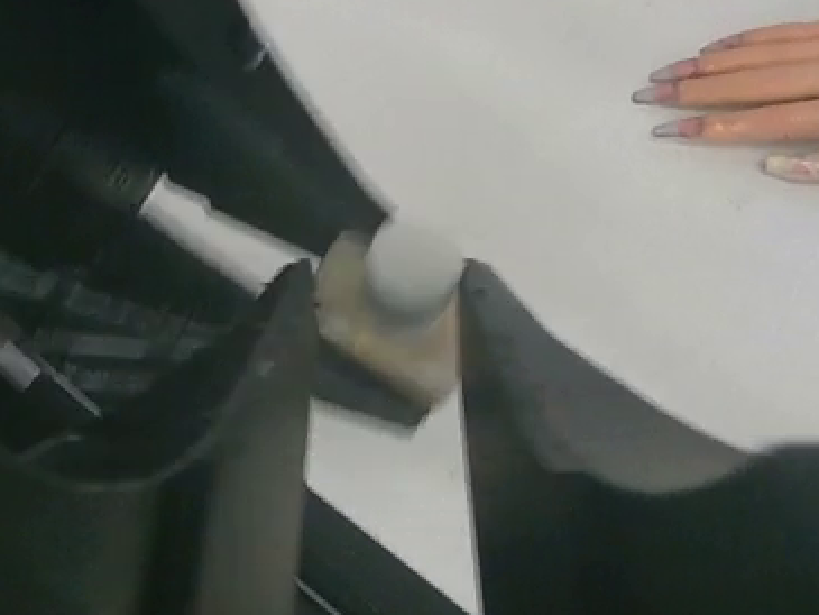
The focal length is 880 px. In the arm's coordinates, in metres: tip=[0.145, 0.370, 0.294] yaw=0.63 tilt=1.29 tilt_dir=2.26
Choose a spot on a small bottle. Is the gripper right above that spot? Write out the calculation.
Small bottle: at (387, 290)
Where the gripper would land: (385, 283)
Error right in the picture ≈ 0.003 m
Error up in the picture ≈ -0.006 m
Picture right, in the arm's axes = (cos(yaw), sin(yaw)) = (cos(0.63), sin(0.63)) = (0.808, 0.589)
Picture up, in the arm's axes = (-sin(yaw), cos(yaw)) = (-0.589, 0.808)
Move = error right * picture right + error up * picture up = 0.003 * (0.808, 0.589) + (-0.006) * (-0.589, 0.808) = (0.006, -0.003) m
Target = tip + move = (0.145, 0.370) + (0.006, -0.003) = (0.151, 0.367) m
Length of the move = sqrt(0.006^2 + (-0.003)^2) = 0.007 m
Lined up (within 0.02 m)? 0.007 < 0.02, so yes
